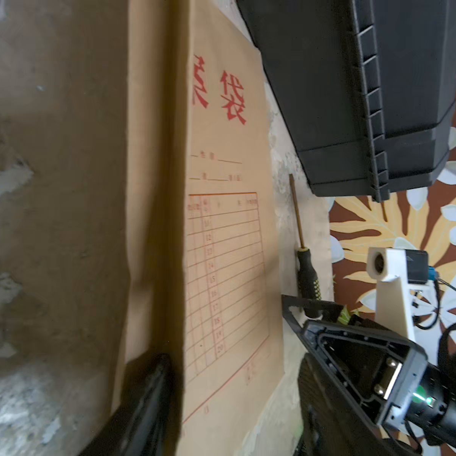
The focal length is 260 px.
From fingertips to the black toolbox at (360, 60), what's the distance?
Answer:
10.7 inches.
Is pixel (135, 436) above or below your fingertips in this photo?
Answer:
Below.
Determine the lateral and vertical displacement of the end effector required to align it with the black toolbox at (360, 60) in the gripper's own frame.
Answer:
4.5 inches to the right / 4.3 inches up.
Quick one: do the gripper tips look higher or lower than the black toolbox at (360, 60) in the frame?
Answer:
Lower.
